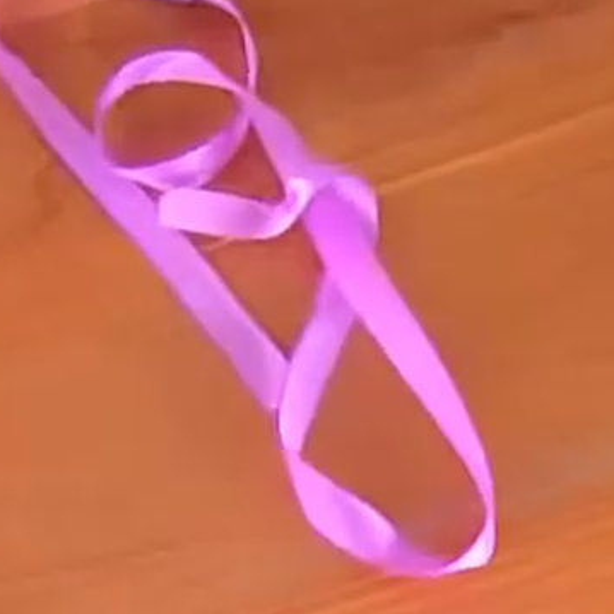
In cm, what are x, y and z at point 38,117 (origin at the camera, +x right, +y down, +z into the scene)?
(-6.4, -4.5, 30.9)

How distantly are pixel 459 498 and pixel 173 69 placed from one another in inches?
4.68

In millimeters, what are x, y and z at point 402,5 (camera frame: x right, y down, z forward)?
(24, -75, 324)

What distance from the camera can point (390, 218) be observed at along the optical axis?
28.7cm

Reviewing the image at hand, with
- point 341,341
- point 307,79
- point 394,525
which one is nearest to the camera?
point 394,525

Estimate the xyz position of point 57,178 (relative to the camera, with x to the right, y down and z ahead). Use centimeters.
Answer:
(-5.8, -3.0, 30.3)

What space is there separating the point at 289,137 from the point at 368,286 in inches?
1.58

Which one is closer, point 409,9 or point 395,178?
point 395,178

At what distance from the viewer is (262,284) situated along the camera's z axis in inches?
11.20

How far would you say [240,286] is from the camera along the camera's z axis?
285 mm

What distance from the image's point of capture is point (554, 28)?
316mm

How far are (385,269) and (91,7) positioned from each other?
0.352 feet

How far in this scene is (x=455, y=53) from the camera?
313 mm

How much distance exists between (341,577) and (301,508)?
16 mm

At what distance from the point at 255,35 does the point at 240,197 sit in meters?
0.05

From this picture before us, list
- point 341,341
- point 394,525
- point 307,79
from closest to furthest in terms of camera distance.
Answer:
point 394,525 → point 341,341 → point 307,79

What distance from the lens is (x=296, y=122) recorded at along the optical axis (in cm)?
29.7

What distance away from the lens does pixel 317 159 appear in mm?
292

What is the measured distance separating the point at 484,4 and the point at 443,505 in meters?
0.13

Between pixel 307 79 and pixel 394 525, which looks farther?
pixel 307 79

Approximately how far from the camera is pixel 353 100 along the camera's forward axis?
303 mm

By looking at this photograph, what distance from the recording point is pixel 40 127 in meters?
0.31

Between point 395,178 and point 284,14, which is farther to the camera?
point 284,14
